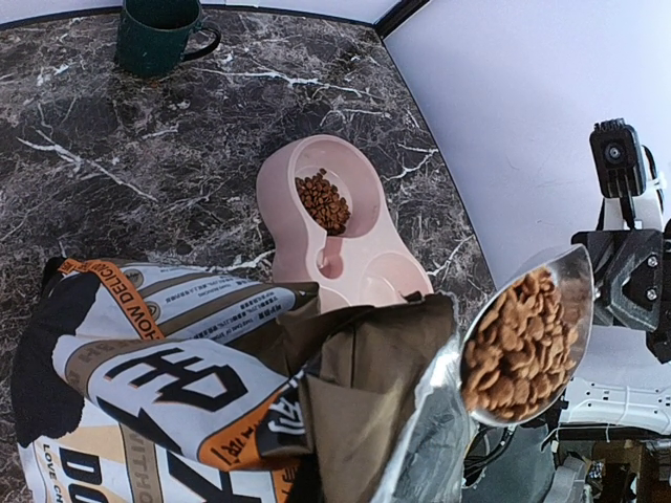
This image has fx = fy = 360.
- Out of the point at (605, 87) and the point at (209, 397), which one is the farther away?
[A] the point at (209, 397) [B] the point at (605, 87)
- B
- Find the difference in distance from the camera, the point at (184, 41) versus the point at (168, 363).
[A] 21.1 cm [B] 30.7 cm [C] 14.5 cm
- A
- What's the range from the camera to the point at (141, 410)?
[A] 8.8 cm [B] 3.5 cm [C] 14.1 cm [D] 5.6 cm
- A
